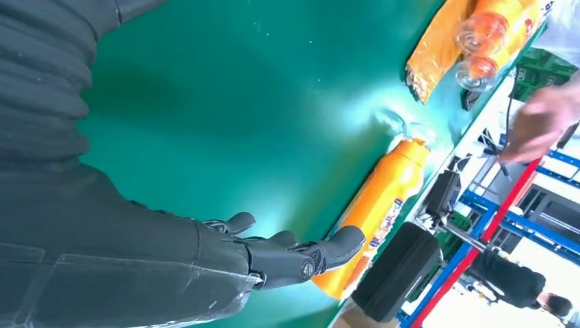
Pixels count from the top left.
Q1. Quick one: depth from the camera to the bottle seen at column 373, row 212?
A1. roughly 42.0 centimetres

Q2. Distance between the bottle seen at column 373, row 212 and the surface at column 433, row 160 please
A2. roughly 31.0 centimetres

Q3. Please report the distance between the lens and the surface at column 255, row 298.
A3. roughly 43.0 centimetres

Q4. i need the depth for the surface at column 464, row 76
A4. roughly 46.5 centimetres

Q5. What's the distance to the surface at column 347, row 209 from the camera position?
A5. roughly 45.9 centimetres

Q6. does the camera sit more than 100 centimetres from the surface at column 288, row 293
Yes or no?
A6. no

